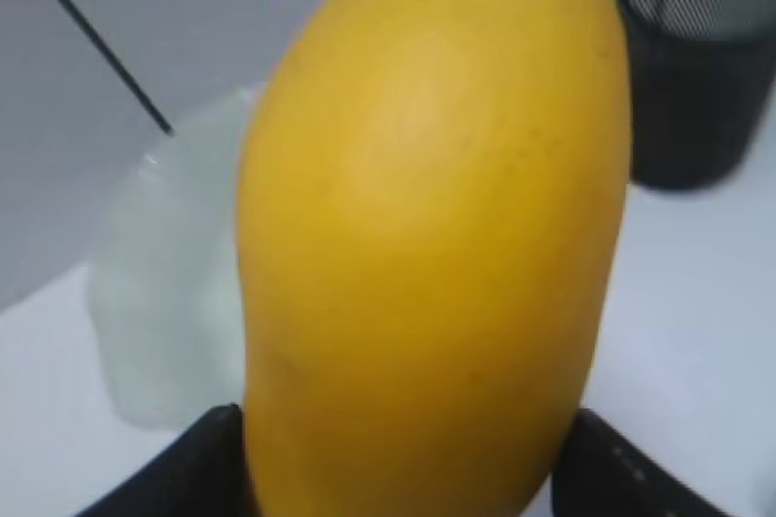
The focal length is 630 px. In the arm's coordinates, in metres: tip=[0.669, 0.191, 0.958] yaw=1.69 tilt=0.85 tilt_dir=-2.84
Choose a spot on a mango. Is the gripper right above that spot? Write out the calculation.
Mango: at (423, 255)
Where the gripper would land: (398, 469)
Offset right in the image ~ 0.013 m
Offset up in the image ~ 0.015 m
Image right, in the arm's axes = (cos(yaw), sin(yaw)) = (cos(1.69), sin(1.69)) = (-0.119, 0.993)
Image up, in the arm's axes = (-sin(yaw), cos(yaw)) = (-0.993, -0.119)
Move = offset right * image right + offset up * image up = 0.013 * (-0.119, 0.993) + 0.015 * (-0.993, -0.119) = (-0.016, 0.011) m
New position = tip + move = (0.669, 0.191) + (-0.016, 0.011) = (0.653, 0.202) m
Length of the move = sqrt((-0.016)**2 + 0.011**2) = 0.019 m
Lined up (within 0.02 m)? 0.019 < 0.02, so yes
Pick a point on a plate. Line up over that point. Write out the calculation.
Plate: at (169, 308)
Where the gripper would land: (398, 469)
Offset right in the image ~ -0.150 m
Offset up in the image ~ 0.113 m
Image right, in the arm's axes = (cos(yaw), sin(yaw)) = (cos(1.69), sin(1.69)) = (-0.119, 0.993)
Image up, in the arm's axes = (-sin(yaw), cos(yaw)) = (-0.993, -0.119)
Move = offset right * image right + offset up * image up = -0.150 * (-0.119, 0.993) + 0.113 * (-0.993, -0.119) = (-0.094, -0.162) m
New position = tip + move = (0.669, 0.191) + (-0.094, -0.162) = (0.575, 0.029) m
Length of the move = sqrt((-0.094)**2 + (-0.162)**2) = 0.187 m
Lined up before the move (within 0.02 m)? 0.187 >= 0.02, so no
